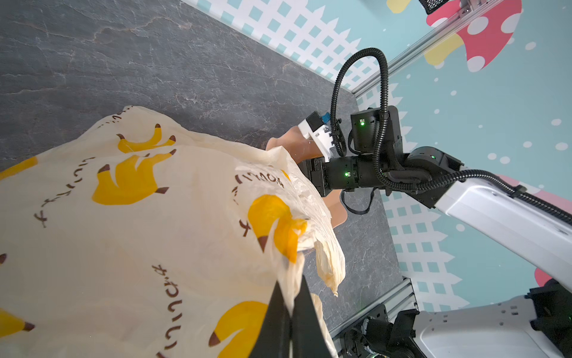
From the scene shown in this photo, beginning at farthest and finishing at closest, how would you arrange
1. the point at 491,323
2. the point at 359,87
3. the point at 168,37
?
the point at 359,87, the point at 168,37, the point at 491,323

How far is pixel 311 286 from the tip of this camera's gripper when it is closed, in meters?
0.39

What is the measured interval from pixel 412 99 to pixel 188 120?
0.76 meters

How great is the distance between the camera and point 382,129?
283mm

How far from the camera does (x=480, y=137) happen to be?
0.59 metres

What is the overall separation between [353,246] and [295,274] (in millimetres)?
546

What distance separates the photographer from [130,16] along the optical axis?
36.4 cm

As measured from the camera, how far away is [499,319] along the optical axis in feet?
0.99

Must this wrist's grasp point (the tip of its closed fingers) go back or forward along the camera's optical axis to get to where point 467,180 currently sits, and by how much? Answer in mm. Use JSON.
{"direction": "forward", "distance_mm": 162}

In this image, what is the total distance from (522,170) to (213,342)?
77.3 centimetres

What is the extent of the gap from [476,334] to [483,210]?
210 millimetres

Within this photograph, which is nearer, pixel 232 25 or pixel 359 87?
pixel 232 25

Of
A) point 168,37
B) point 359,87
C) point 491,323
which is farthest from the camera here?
point 359,87

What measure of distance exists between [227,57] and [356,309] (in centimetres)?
66.4

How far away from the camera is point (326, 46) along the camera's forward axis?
672 mm

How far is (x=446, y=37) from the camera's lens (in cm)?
66.9

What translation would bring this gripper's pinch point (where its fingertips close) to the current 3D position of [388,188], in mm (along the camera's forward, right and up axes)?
(222, 158, 27)

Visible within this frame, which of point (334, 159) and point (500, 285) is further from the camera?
point (500, 285)

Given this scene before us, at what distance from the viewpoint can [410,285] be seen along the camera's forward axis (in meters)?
0.69

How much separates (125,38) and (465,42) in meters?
0.90

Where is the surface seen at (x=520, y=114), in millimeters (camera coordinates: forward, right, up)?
(532, 614, 145)

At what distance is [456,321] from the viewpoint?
0.35 metres

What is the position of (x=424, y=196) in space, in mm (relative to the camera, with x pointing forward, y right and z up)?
(279, 188, -31)

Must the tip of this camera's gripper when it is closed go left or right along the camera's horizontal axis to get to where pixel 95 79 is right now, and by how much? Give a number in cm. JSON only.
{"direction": "left", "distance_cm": 29.6}

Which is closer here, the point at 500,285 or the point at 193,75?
the point at 193,75

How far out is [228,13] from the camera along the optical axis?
1.719 feet

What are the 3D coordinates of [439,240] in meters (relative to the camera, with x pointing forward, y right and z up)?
(0.651, 0.486, -0.205)
